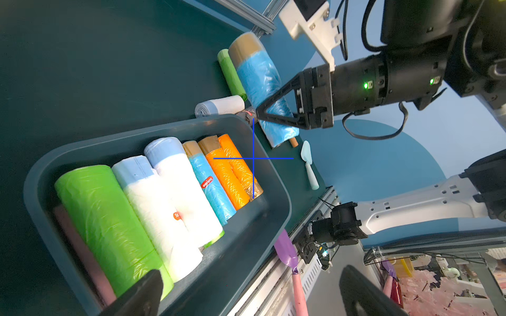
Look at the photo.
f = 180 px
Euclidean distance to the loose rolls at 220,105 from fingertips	36 cm
